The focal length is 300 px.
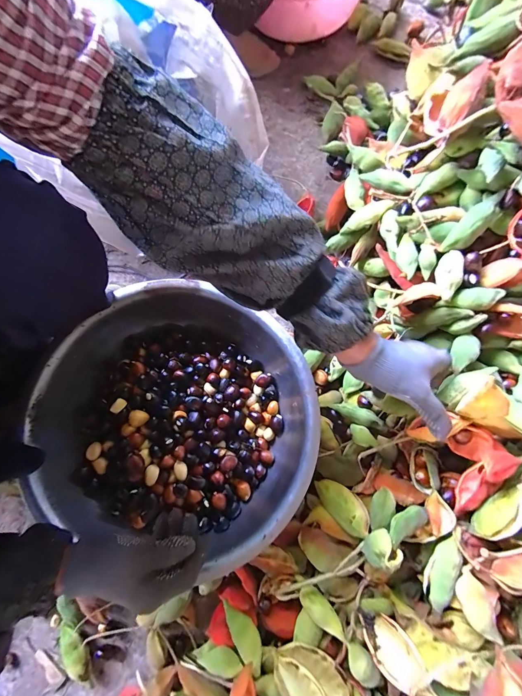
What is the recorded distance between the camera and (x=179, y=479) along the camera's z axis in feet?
1.491

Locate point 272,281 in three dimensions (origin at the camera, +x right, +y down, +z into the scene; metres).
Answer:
(0.010, -0.058, 0.270)

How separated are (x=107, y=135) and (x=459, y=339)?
1.448 feet

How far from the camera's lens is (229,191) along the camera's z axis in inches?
9.82

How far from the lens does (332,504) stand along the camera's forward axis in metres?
0.439

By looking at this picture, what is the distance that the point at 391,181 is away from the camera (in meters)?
0.485

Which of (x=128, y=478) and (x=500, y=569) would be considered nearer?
(x=500, y=569)

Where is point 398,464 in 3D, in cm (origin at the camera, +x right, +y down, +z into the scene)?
(21.3, 18.2, 47.1)

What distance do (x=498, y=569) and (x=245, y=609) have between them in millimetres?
330

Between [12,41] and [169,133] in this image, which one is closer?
[12,41]

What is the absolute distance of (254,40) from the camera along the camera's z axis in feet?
2.322

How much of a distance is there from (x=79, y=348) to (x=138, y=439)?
0.169 metres

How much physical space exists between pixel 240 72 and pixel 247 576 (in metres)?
0.801

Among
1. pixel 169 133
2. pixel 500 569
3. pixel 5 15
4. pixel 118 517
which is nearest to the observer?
pixel 5 15

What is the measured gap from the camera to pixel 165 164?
212 mm

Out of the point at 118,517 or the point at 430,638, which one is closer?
the point at 430,638

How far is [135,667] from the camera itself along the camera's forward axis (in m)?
0.446

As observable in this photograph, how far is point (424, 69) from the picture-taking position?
490mm

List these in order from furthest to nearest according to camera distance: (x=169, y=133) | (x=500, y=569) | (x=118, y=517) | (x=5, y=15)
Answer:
1. (x=118, y=517)
2. (x=500, y=569)
3. (x=169, y=133)
4. (x=5, y=15)

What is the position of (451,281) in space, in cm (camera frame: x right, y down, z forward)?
(24.3, -8.5, 39.6)

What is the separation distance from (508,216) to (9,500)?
85.9 centimetres

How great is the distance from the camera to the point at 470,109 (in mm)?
375

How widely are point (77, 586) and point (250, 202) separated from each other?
0.395 meters
